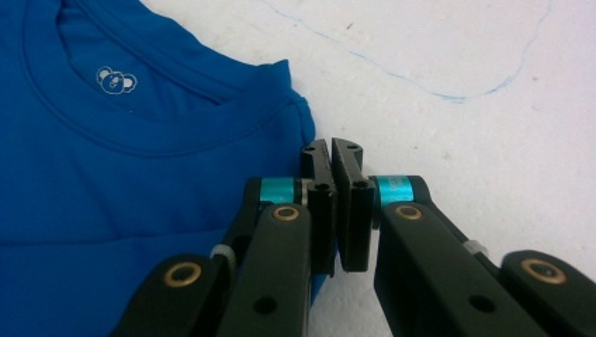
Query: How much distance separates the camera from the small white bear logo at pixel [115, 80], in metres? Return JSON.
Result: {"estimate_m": 0.125}
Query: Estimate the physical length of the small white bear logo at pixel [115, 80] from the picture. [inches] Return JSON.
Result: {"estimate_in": 0.7}
